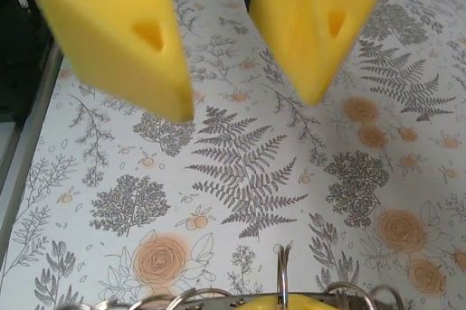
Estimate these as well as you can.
the printed rose located at (402, 231) width estimate	4.1 centimetres
depth reading for the printed rose located at (402, 231)	29.5 centimetres
